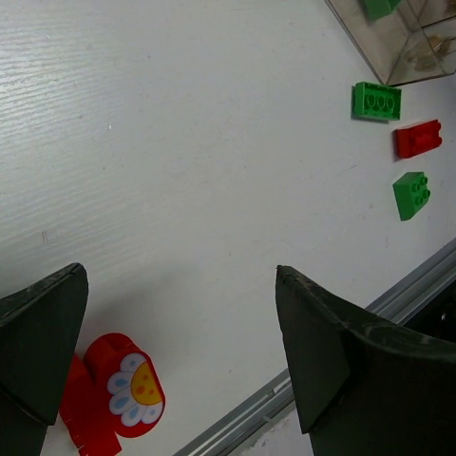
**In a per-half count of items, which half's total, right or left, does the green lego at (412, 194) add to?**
right

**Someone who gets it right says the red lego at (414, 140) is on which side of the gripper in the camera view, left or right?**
right

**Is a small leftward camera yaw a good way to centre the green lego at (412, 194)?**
no

